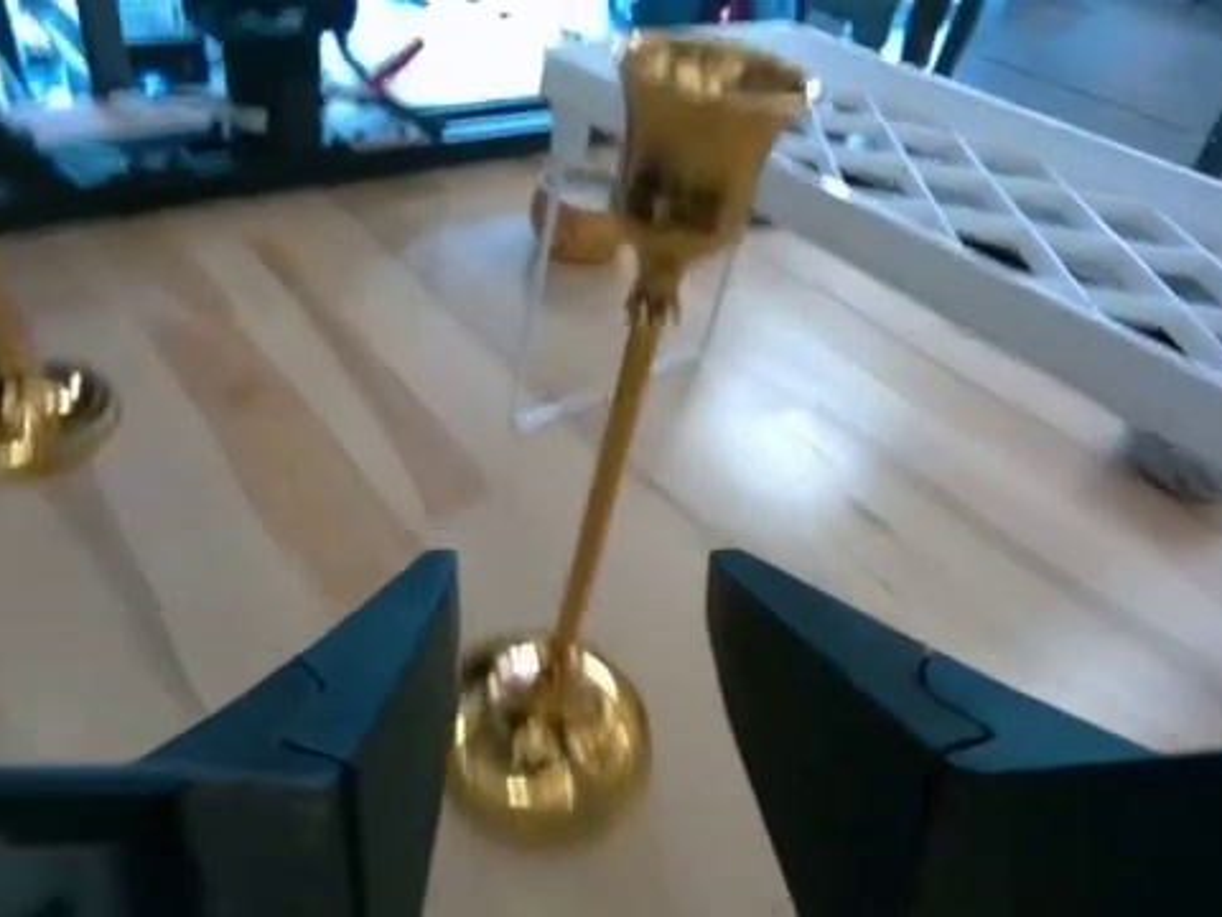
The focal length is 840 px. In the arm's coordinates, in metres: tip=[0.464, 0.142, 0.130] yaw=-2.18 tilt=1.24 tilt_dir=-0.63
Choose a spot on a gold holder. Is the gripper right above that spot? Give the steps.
Gold holder: pixel (553, 734)
Where the gripper would land: below the picture
Error right in the picture ≈ 0.005 m
Error up in the picture ≈ 0.061 m
Picture right, in the arm's axes = (cos(yaw), sin(yaw)) = (cos(-2.18), sin(-2.18)) = (-0.572, -0.820)
Picture up, in the arm's axes = (-sin(yaw), cos(yaw)) = (0.820, -0.572)
Move = error right × picture right + error up × picture up = 0.005 × (-0.572, -0.820) + 0.061 × (0.820, -0.572) = (0.047, -0.039) m
New position = tip + move = (0.464, 0.142) + (0.047, -0.039) = (0.511, 0.103) m
Length of the move = √(0.047² + (-0.039)²) = 0.061 m
Lined up (within 0.02 m)? 0.061 ≥ 0.02, so no
